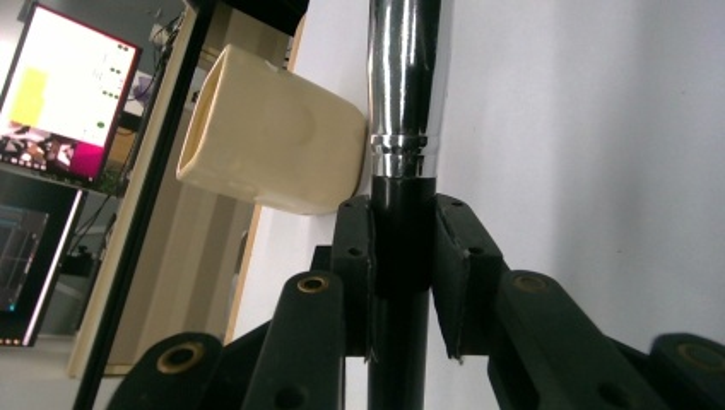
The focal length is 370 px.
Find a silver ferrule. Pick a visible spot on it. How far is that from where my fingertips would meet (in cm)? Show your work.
Where the fingertips would meet: at (394, 229), depth ≈ 11.4 cm
Silver ferrule: at (406, 106), depth ≈ 7.7 cm
Ahead = object depth − fingertip depth = 7.7 − 11.4 = -3.7 cm
Right of the fingertips ≈ -0.1 cm
Down from the fingertips ≈ -2.8 cm
Total distance = √(ahead² + right² + down²) = √((-3.7)² + (-0.1)² + (-2.8)²) = 4.6 cm
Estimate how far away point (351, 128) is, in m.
0.264
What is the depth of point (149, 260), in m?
1.278
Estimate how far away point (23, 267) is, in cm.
135.5
